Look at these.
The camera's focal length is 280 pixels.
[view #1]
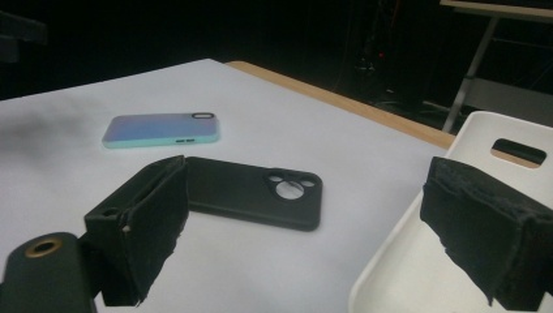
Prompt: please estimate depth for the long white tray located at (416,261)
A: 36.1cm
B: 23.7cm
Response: B

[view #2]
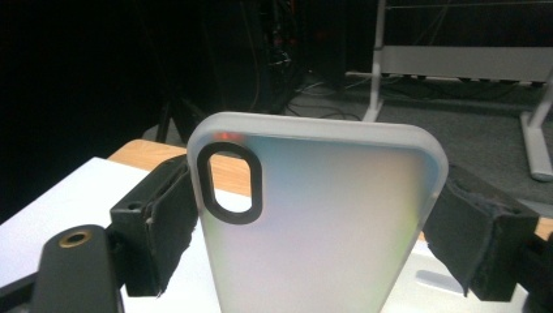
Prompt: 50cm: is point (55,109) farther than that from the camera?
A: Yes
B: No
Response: A

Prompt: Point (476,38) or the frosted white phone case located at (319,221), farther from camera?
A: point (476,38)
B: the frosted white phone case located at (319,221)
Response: A

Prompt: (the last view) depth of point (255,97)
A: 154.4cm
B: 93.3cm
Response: A

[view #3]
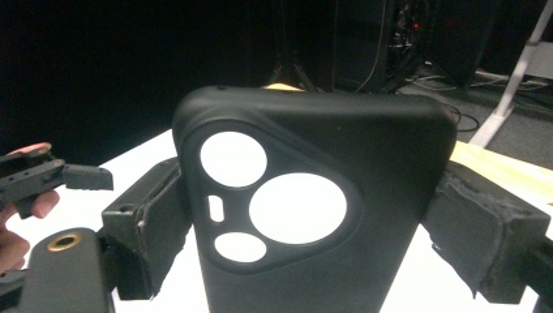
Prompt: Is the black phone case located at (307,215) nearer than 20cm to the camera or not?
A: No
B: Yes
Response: B

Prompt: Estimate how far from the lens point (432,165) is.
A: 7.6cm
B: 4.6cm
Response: A

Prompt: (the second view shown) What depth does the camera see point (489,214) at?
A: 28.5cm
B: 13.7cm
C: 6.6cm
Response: C

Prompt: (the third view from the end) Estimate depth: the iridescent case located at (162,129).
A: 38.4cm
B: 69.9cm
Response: A

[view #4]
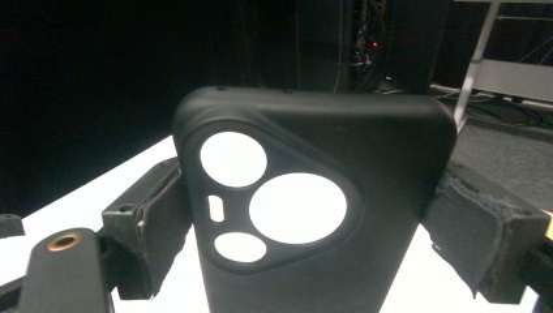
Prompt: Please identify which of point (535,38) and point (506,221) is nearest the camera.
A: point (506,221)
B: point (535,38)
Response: A

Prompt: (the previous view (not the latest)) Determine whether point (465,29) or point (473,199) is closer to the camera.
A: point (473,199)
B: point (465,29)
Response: A

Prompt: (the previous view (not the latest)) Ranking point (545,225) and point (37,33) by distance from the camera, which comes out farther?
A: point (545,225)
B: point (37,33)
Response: B

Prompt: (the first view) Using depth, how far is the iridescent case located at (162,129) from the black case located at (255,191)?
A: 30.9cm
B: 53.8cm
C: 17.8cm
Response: C

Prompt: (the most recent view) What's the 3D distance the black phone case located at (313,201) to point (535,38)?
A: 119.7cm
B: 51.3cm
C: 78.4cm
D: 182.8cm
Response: D

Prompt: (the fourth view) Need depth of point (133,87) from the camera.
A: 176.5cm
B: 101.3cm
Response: B

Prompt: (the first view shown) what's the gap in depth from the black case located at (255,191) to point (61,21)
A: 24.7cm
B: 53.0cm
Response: B

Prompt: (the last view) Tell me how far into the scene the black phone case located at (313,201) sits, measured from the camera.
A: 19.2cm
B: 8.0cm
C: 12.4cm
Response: B

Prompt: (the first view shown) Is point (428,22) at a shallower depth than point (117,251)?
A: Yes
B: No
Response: B

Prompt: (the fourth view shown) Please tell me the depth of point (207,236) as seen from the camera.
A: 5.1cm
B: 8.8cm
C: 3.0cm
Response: B

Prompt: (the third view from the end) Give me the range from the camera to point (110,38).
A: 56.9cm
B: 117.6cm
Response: B

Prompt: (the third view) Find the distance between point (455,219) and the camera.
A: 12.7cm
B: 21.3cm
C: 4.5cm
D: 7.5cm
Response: D

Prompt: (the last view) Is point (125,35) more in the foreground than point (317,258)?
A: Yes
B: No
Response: B

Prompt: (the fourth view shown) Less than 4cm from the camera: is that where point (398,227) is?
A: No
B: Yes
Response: A

